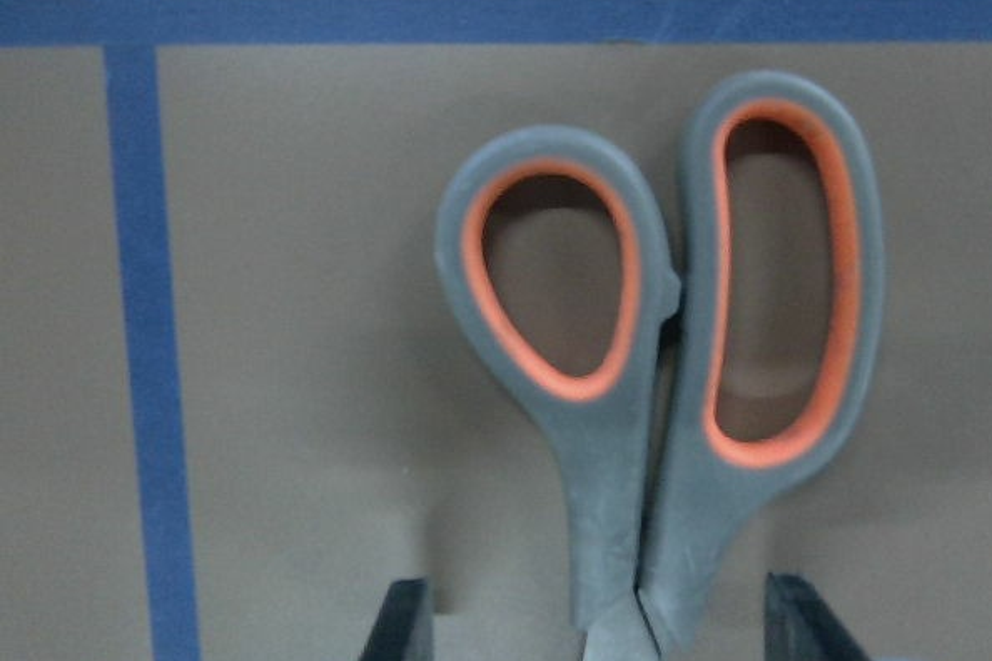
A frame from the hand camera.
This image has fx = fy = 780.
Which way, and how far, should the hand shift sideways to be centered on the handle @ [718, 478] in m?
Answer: Just about 0.022 metres right.
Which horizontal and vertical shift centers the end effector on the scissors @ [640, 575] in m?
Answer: The move is 0.008 metres right and 0.012 metres up.
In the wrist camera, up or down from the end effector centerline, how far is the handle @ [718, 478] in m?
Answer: About 0.033 metres up.
